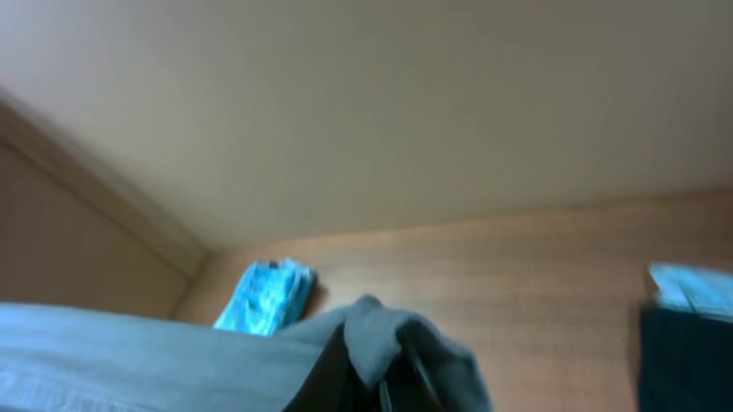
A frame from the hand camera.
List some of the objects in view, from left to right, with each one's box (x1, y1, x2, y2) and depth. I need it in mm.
1. bright blue folded cloth: [214, 259, 316, 335], 850 mm
2. black fabric: [639, 308, 733, 412], 468 mm
3. light blue cloth: [649, 262, 733, 317], 508 mm

